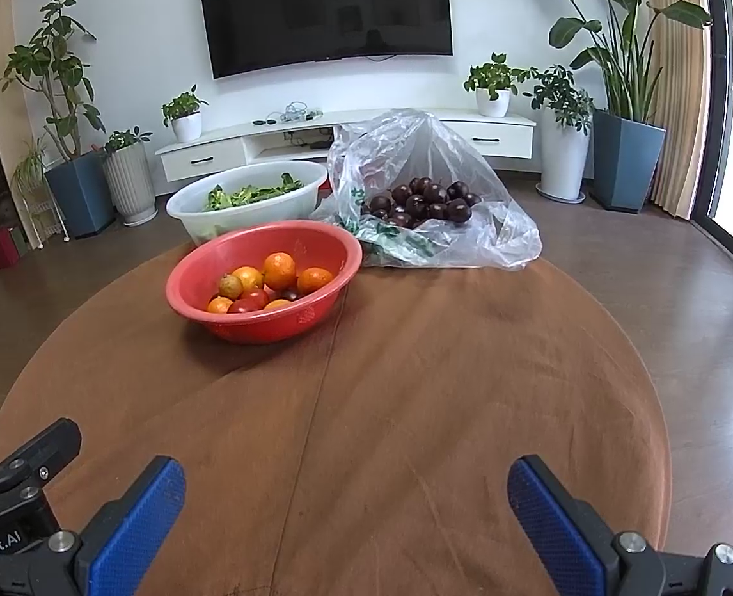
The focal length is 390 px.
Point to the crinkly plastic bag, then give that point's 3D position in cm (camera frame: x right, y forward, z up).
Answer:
[504, 235], at (13.8, 37.4, 6.5)

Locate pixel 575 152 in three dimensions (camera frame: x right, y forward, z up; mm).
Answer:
(1097, 1764, 793)

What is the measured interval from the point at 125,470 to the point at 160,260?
0.38 m

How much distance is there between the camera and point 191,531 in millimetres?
200

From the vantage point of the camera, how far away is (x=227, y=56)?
185.3 centimetres

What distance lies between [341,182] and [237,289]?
188 millimetres

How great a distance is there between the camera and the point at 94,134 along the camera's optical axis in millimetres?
1948

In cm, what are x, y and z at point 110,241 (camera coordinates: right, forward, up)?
(-152.6, 198.6, 38.6)

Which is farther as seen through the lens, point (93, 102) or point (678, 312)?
point (93, 102)

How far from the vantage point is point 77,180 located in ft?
6.16

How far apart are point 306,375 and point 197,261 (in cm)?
19.1

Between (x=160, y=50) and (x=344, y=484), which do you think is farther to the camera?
(x=160, y=50)

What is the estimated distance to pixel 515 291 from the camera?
0.41 meters

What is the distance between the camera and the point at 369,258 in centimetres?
44.6

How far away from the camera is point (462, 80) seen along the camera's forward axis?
1.96 m

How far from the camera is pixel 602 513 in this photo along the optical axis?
0.629 feet

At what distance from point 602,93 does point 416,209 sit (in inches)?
85.55

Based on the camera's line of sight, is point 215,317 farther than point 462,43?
No
